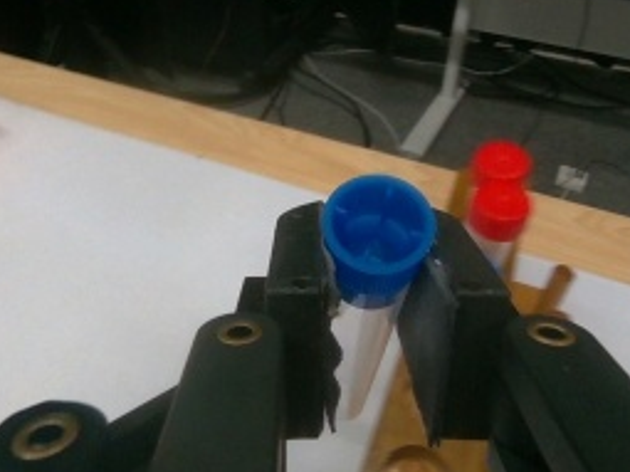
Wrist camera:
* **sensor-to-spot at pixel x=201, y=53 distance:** 1569 millimetres
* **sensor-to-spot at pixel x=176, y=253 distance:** 348 millimetres
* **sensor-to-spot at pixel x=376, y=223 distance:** 98 millimetres
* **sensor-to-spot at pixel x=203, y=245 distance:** 352 millimetres
